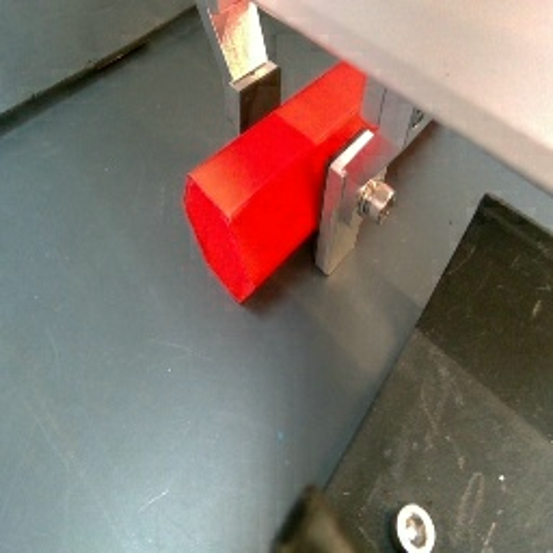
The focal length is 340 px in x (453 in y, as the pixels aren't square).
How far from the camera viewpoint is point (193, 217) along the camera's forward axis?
129 millimetres

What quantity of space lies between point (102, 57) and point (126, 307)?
0.135 m

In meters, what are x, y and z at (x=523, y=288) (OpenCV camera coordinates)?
(0.078, 0.002, 0.103)

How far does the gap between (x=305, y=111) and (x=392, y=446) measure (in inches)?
3.77

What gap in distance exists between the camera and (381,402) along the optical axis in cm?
10.8

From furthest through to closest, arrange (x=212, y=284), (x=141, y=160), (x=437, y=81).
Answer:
(x=141, y=160)
(x=212, y=284)
(x=437, y=81)

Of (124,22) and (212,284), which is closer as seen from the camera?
(212,284)

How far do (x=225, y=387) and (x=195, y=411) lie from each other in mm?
12

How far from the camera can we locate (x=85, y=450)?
0.353ft

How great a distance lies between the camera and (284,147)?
0.122 meters

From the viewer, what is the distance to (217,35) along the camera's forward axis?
0.125 m

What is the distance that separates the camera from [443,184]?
16.2 centimetres

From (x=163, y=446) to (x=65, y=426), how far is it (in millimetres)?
33

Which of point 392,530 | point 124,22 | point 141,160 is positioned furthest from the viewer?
point 124,22

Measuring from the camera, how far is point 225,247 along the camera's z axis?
11.9 cm

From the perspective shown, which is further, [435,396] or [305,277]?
[305,277]

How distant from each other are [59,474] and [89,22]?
18.6cm

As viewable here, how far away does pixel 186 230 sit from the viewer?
0.490ft

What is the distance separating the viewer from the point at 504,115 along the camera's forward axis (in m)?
0.057

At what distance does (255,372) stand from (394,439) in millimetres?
47

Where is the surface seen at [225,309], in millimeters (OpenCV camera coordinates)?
(-17, 9, 131)

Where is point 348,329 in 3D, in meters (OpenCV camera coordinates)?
(0.030, 0.014, 0.127)

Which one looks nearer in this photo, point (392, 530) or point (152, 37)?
point (392, 530)
